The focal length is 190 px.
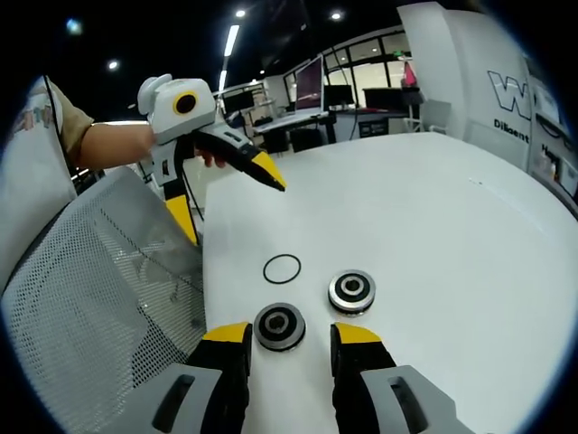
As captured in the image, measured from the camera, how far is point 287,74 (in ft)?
12.15

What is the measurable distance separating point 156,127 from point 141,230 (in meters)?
0.17

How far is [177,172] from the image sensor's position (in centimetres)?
16.3

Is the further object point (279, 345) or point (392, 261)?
point (392, 261)

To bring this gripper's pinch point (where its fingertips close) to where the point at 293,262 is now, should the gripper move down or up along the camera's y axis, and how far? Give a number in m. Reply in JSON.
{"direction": "up", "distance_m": 0.024}

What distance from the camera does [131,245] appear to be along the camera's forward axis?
21.8 cm

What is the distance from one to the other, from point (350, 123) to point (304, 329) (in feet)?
6.48

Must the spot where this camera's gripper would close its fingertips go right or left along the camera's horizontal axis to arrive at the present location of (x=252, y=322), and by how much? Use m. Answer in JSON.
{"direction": "left", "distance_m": 0.041}

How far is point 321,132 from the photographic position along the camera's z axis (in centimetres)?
190.9

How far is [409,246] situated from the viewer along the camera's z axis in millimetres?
196

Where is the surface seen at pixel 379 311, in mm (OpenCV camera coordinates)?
(79, 74, 147)

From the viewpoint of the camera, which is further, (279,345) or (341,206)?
(341,206)

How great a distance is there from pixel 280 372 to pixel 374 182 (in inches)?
13.29

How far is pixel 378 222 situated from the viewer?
24.0 centimetres

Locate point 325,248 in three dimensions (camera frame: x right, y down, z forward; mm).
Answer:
(41, 22, 225)

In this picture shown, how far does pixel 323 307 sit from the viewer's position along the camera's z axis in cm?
16.4

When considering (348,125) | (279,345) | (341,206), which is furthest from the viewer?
(348,125)

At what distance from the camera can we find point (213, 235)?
0.29m

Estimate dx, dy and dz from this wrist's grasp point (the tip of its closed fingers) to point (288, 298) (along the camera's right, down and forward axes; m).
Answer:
(-0.007, 0.007, 0.054)

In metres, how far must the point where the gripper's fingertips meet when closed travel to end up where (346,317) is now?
0.05

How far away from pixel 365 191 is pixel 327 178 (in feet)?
0.30

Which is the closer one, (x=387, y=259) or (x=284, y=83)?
(x=387, y=259)

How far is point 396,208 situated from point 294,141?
238.8cm

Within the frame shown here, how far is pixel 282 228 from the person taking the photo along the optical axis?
273 millimetres

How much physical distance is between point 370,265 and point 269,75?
17.519 feet

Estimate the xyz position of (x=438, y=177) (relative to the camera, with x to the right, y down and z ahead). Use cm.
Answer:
(31.7, -11.2, 31.1)

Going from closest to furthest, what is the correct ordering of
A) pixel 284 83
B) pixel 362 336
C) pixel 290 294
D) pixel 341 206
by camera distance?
pixel 362 336 < pixel 290 294 < pixel 341 206 < pixel 284 83
